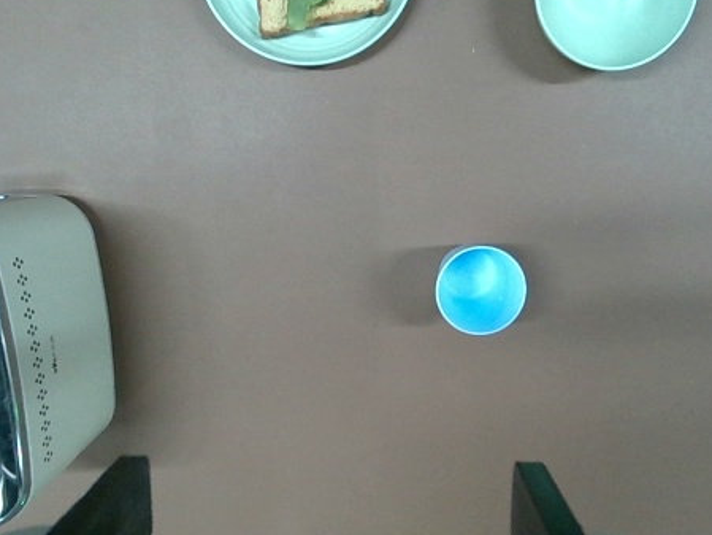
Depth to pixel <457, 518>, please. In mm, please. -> 652 mm
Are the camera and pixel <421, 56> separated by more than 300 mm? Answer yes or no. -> yes
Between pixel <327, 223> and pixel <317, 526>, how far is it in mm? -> 327 mm
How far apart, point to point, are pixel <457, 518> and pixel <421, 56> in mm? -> 473 mm
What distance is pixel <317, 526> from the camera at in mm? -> 662 mm
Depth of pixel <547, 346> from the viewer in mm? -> 614 mm
